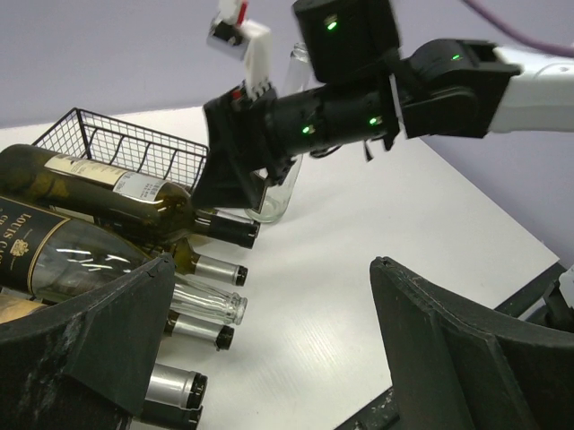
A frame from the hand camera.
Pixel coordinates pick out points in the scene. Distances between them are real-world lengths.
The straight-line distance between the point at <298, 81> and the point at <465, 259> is 483 millimeters.
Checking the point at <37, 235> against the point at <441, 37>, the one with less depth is the point at <37, 235>.
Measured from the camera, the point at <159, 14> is 648 millimeters away.
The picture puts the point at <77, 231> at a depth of 333 millimeters.
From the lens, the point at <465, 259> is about 690 millimeters away.
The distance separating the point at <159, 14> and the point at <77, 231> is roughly 506 millimeters.
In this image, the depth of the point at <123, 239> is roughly 356 millimeters.
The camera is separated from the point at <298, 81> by 461 millimeters.
